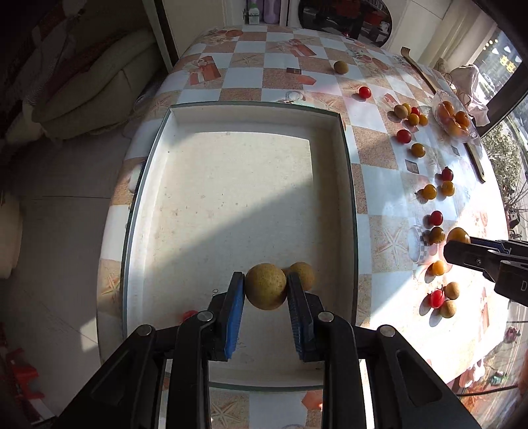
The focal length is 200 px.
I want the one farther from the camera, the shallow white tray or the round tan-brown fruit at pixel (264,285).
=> the shallow white tray
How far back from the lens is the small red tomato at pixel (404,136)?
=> approximately 0.230 meters
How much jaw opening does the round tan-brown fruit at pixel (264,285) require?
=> approximately 0.023 meters
